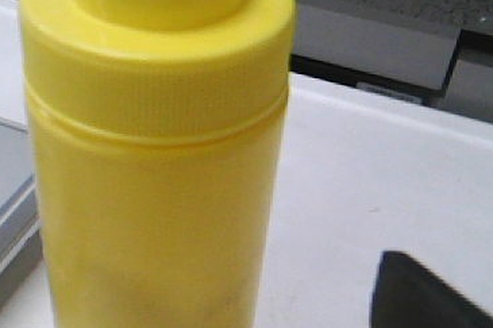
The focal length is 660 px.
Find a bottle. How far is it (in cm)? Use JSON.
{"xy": [157, 30], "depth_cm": 12.9}
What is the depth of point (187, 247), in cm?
15.1
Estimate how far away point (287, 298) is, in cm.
28.0
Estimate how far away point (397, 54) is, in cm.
39.6
